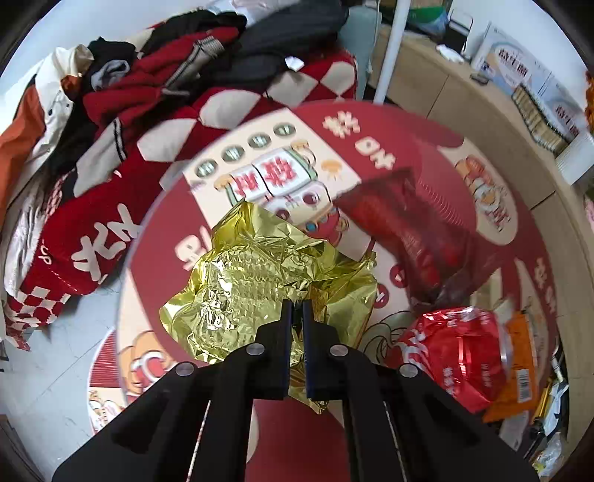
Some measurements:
Checking: how far is the point at (481, 166) from my camera right now? Use a full sentence.
Answer: The point at (481, 166) is at a depth of 23.6 cm.
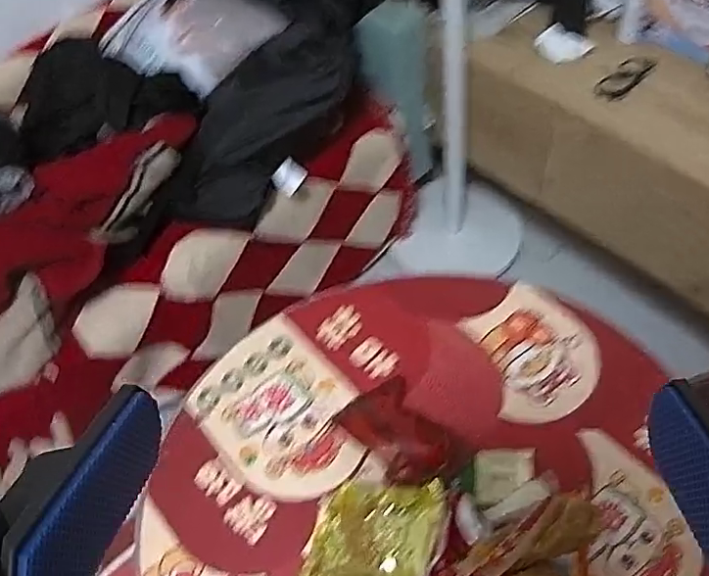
Checking: how far is the point at (483, 558) from my camera right now? Use a full sentence.
Answer: The point at (483, 558) is at a depth of 42.8 cm.
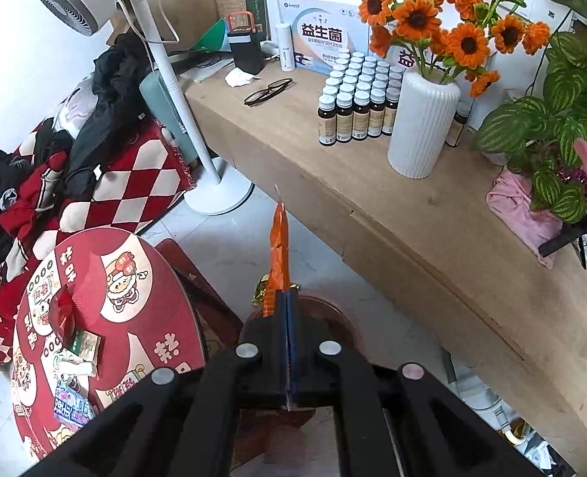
Checking: how far is the point at (334, 267) from my camera right now? Use a full sentence.
Answer: The point at (334, 267) is at a depth of 86.2 cm.
